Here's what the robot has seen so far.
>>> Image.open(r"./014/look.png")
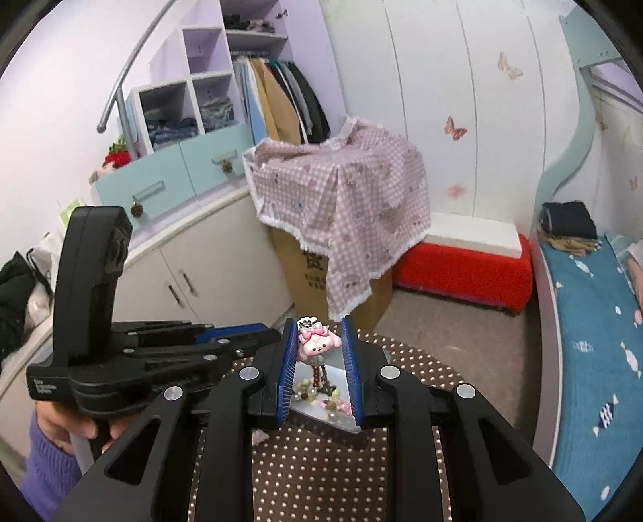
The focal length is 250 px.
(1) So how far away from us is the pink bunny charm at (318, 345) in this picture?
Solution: Roughly 11.6 cm.
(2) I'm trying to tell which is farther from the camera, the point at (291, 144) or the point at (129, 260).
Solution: The point at (291, 144) is further.
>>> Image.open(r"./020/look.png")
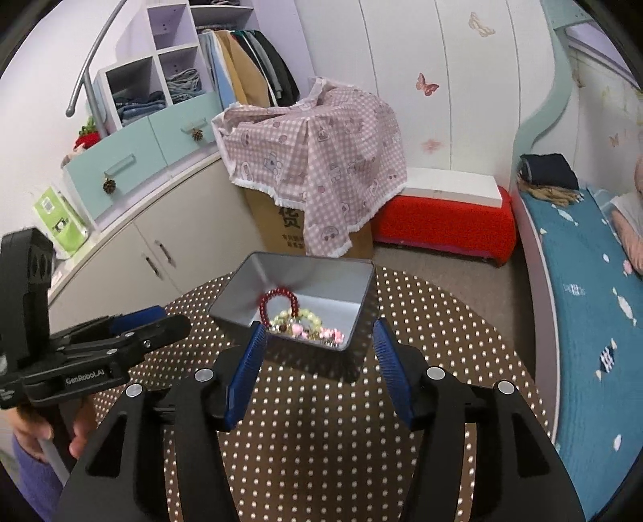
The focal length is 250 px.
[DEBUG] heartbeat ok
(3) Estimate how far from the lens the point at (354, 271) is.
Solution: Its depth is about 24.0 cm.
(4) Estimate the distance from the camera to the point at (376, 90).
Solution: Roughly 109.2 cm.
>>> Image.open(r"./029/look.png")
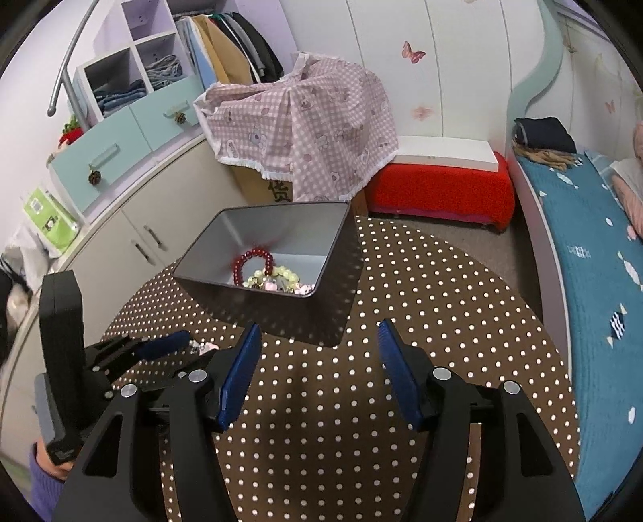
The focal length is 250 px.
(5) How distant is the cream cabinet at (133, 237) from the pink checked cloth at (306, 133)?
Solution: That's roughly 67.5 cm.
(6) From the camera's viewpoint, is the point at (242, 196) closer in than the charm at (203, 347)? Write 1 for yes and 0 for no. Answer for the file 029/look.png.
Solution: 0
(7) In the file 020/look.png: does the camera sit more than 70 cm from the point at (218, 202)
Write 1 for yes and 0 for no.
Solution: 1
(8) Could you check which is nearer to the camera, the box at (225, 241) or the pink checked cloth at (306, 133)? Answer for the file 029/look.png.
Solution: That's the box.
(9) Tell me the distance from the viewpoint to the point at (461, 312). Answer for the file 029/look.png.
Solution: Roughly 17.2 cm from the viewpoint.
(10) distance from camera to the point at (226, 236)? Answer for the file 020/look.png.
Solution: Roughly 105.2 cm from the viewpoint.
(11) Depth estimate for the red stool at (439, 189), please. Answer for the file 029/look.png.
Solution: 104.6 cm or so.
